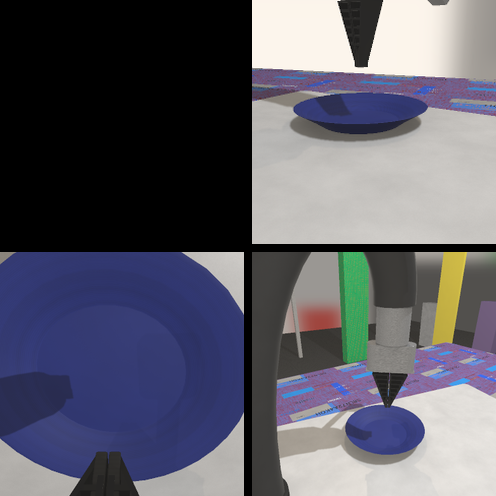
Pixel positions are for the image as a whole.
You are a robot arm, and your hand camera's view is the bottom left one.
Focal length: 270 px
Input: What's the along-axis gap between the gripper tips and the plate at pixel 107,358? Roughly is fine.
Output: It's 8 centimetres.
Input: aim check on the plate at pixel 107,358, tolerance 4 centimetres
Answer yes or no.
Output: yes
